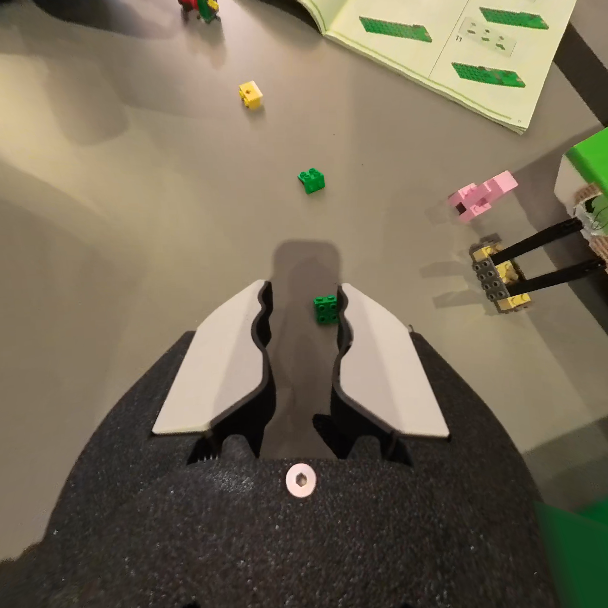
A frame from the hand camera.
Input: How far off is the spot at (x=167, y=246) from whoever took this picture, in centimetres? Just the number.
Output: 18.5
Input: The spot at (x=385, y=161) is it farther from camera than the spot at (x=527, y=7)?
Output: No
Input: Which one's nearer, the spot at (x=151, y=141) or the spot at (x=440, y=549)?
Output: spot at (x=440, y=549)
